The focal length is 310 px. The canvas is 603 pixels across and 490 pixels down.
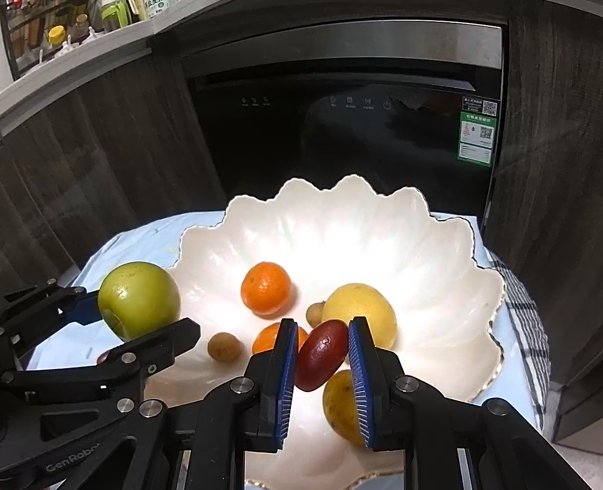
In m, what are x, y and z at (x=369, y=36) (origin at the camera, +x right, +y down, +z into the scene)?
(0.077, -0.250, 0.297)

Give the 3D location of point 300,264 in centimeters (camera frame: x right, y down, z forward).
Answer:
(-0.1, 2.0, 30.9)

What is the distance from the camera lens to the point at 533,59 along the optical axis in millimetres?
199

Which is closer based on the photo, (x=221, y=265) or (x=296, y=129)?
(x=221, y=265)

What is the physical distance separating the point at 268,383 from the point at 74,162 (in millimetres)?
608

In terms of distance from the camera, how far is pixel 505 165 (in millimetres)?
300

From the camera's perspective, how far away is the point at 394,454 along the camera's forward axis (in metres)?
0.135

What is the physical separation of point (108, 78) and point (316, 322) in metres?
0.597

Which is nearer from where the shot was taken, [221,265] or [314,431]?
[314,431]

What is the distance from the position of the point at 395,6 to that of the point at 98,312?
39.5 centimetres

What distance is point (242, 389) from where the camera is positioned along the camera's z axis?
78mm

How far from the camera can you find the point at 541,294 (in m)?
0.364

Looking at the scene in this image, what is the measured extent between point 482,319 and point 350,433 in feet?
0.368

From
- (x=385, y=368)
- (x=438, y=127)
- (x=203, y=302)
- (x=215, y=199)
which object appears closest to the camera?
(x=385, y=368)

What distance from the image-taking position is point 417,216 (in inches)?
10.20

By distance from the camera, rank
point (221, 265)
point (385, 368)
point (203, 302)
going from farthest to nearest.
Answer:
point (221, 265) > point (203, 302) > point (385, 368)

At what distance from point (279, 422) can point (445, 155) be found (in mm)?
371

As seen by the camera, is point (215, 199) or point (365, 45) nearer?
point (365, 45)

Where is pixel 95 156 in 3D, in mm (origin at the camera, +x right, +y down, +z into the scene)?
(-416, -175, 491)

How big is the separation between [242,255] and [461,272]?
0.207 metres

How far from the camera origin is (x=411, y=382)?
76mm

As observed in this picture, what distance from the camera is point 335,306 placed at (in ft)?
0.690

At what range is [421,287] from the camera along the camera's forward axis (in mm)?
247
